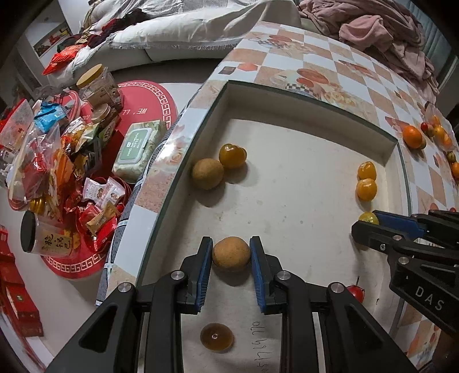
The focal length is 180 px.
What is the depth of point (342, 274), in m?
0.12
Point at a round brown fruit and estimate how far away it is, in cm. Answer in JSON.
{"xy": [208, 171], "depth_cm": 13.1}
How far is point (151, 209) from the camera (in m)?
0.15
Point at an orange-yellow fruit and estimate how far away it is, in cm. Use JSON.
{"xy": [367, 188], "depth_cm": 12.6}
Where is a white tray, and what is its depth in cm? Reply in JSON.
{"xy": [294, 197], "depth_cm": 14.4}
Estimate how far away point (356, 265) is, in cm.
11.9
